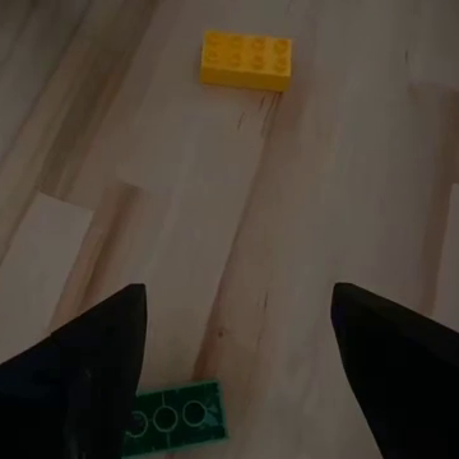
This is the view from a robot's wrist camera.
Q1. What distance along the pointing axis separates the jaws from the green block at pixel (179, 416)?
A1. About 8 centimetres.

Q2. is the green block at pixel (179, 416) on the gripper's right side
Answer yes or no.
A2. no

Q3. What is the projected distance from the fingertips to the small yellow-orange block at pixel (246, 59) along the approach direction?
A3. It's 22 centimetres.

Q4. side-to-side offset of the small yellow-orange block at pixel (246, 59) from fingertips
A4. Close to 2 centimetres right.

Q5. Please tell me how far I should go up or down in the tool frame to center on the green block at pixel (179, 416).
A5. It's 11 centimetres down.

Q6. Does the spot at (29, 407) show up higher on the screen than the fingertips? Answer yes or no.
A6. No.

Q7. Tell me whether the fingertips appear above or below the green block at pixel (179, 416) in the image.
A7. In the image, the fingertips are above the green block at pixel (179, 416).

